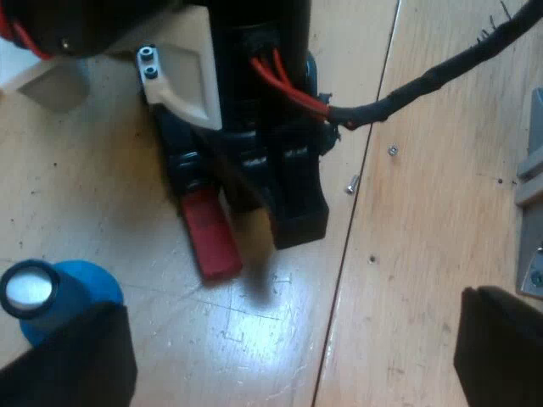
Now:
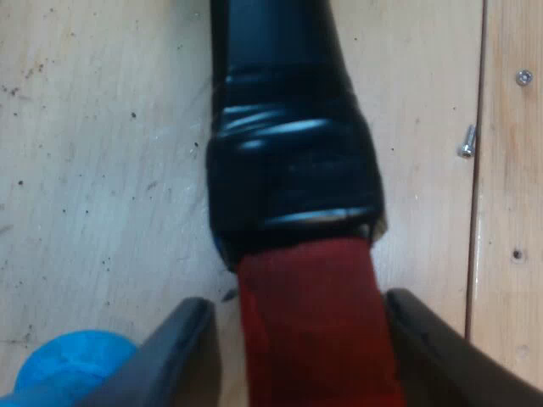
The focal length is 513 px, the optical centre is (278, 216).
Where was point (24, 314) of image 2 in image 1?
[41, 247]
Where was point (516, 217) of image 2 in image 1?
[375, 236]
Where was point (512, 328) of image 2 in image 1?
[363, 305]
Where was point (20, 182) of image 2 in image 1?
[55, 164]
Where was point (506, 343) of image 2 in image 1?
[357, 314]
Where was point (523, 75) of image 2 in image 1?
[392, 149]
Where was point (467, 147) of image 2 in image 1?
[350, 187]
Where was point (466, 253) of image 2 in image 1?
[340, 254]
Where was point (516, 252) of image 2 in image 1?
[372, 257]
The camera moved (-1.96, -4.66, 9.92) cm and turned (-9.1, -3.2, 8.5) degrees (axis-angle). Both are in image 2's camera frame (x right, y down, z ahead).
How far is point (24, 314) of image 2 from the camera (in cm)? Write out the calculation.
In image 1: (41, 247)
Lens distortion: small
With the camera's turn undone = (41, 247) rotated by (9.1, 3.2, -8.5) degrees = (76, 198)
Disparity in y = 198 - 314 = -116 px
Pixels from centre = 198 - 216 = -18 px
Depth = (focal length × move down - pixels from centre × move ahead) / disparity = (513 × (-4.66) - (-18) × 9.92) / (-116) = (-2390.58 - (-178.56)) / (-116) = -2212.02 / (-116) = 19.1 cm
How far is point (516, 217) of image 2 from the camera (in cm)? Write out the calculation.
In image 1: (375, 236)
Lens distortion: small
With the camera's turn undone = (375, 236) rotated by (9.1, 3.2, -8.5) degrees = (402, 137)
Disparity in x = 402 - 516 = -114 px
Pixels from centre = 402 - 278 = 124 px
Depth = (focal length × move right - pixels from centre × move ahead) / disparity = (513 × (-1.96) - 124 × 9.92) / (-114) = (-1005.48 - 1230.08) / (-114) = -2235.56 / (-114) = 19.6 cm
